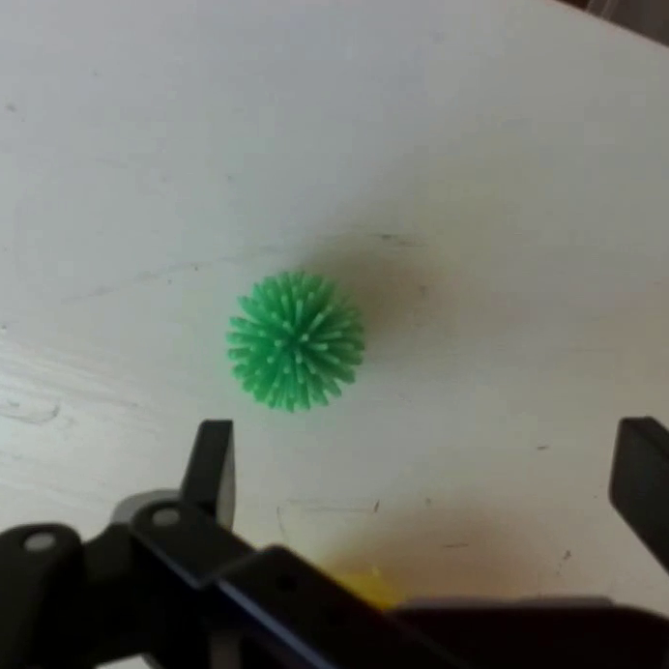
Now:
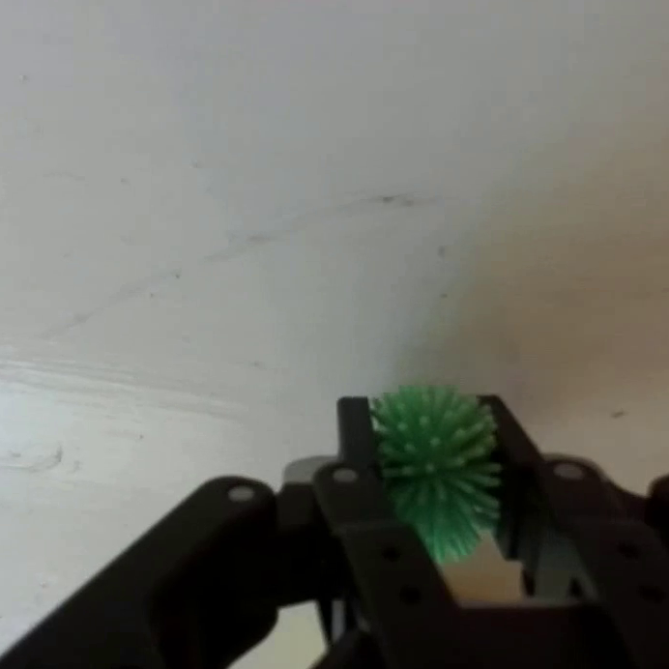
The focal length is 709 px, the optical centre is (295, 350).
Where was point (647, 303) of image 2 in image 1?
[577, 358]
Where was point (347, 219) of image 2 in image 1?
[349, 247]
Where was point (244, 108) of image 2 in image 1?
[280, 139]
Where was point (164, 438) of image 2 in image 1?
[155, 409]
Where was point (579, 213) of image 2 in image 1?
[536, 276]
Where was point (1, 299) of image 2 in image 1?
[31, 261]
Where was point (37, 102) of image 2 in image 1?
[101, 98]
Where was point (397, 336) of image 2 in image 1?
[374, 353]
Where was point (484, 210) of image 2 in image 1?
[462, 260]
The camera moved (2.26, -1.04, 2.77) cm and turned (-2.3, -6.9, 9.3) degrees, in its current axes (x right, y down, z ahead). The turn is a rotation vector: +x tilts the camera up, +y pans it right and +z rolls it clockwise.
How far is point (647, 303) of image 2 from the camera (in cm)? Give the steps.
Match in image 1: (577, 358)
Lens distortion: small
Corrected for the turn = (577, 358) rotated by (2.3, 6.9, -9.3) degrees = (677, 274)
Parallax in x = 677 - 647 = 30 px
Pixels from centre = 677 - 295 = 382 px
Depth = (focal length · move right - pixels from centre · move ahead) / parallax = (709 · 2.26 - 382 · 2.77) / 30 = (1602.34 - 1058.14) / 30 = 544.2 / 30 = 18.1 cm
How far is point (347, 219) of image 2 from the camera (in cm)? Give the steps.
Match in image 1: (349, 247)
Lens distortion: small
Corrected for the turn = (349, 247) rotated by (2.3, 6.9, -9.3) degrees = (416, 201)
Parallax in x = 416 - 347 = 69 px
Pixels from centre = 416 - 295 = 121 px
Depth = (focal length · move right - pixels from centre · move ahead) / parallax = (709 · 2.26 - 121 · 2.77) / 69 = (1602.34 - 335.17) / 69 = 1267.17 / 69 = 18.4 cm
